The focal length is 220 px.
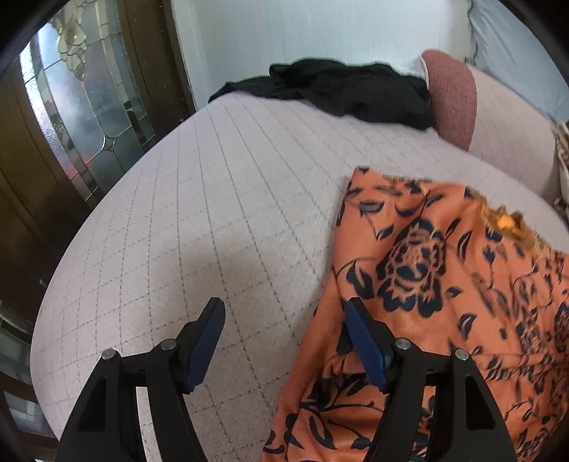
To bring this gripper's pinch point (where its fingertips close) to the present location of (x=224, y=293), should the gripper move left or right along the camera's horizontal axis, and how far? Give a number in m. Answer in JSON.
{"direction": "left", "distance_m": 0.048}

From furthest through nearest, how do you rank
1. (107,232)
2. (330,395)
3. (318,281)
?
1. (107,232)
2. (318,281)
3. (330,395)

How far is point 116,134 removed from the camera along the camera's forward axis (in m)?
0.45

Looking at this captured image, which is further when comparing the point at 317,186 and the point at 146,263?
the point at 317,186

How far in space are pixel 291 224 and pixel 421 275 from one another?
0.410 ft

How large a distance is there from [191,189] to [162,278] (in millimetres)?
124

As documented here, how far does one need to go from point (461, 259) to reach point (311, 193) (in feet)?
0.55

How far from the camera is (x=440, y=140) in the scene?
313 millimetres

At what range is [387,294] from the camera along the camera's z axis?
12.5 cm

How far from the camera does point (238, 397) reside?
12.0cm

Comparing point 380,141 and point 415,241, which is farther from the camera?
point 380,141

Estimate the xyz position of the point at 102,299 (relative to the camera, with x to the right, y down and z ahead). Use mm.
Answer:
(-187, 58, 162)

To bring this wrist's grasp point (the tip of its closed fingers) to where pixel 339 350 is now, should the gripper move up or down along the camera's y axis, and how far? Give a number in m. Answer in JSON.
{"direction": "down", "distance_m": 0.027}

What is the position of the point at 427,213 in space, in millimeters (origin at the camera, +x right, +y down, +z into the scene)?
(116, -24, 148)

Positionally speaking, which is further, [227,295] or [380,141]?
[380,141]

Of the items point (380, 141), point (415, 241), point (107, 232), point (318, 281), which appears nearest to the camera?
point (415, 241)

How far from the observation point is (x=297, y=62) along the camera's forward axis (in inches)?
13.91

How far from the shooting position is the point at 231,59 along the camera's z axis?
606 millimetres

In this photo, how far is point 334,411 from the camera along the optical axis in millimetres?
103

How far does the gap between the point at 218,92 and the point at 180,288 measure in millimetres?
555

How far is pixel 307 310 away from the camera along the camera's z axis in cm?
15.8

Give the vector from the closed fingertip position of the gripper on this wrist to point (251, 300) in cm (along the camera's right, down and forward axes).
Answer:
(-2.5, 1.0, 3.5)

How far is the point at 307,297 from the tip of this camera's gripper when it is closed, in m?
0.04

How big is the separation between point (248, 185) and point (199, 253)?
0.10 meters

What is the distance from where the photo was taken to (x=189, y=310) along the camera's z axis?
16.1 cm

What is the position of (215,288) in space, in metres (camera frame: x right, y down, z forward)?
(-0.057, 0.038, 0.173)

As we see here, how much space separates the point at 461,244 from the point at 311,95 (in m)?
0.38
